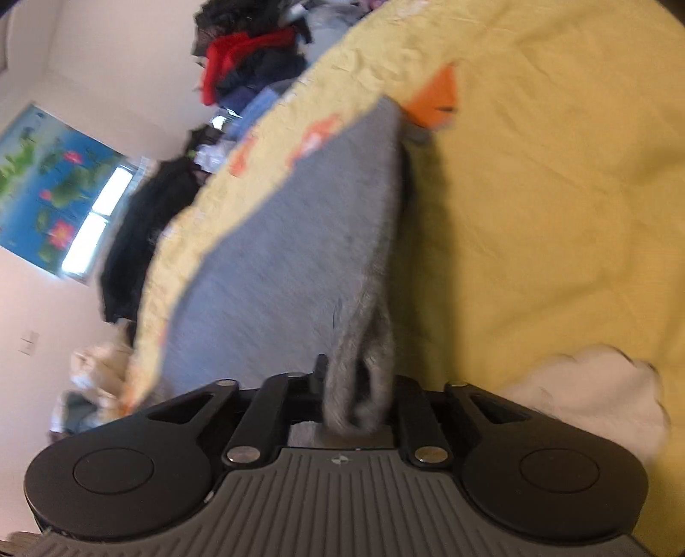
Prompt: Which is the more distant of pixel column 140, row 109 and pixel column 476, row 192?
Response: Farther: pixel column 140, row 109

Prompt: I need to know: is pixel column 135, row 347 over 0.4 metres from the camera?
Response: Yes

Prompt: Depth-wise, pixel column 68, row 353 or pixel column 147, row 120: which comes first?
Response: Pixel column 68, row 353 is closer to the camera.

